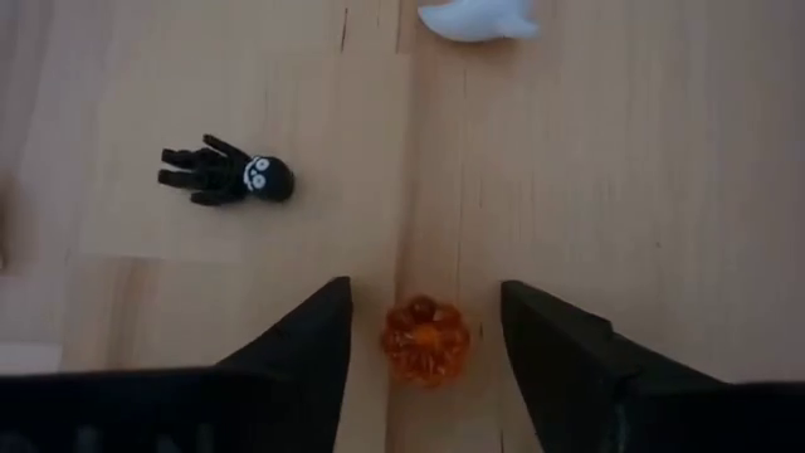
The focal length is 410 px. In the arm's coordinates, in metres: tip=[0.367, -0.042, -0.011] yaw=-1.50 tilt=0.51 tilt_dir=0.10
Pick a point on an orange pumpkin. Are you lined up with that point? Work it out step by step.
Orange pumpkin: at (425, 334)
Going straight down, the gripper lands at: (443, 300)
Offset right in the image ≈ -0.005 m
Offset up in the image ≈ -0.009 m
Image right, in the arm's axes = (cos(yaw), sin(yaw)) = (cos(-1.50), sin(-1.50)) = (0.071, -0.997)
Image up, in the arm's axes = (-sin(yaw), cos(yaw)) = (0.997, 0.071)
Move = offset right × image right + offset up × image up = -0.005 × (0.071, -0.997) + (-0.009) × (0.997, 0.071) = (-0.009, 0.004) m
New position = tip + move = (0.367, -0.042) + (-0.009, 0.004) = (0.358, -0.038) m
Distance to move = √((-0.009)² + 0.004²) = 0.010 m
Lined up (within 0.02 m)? 0.010 < 0.02, so yes
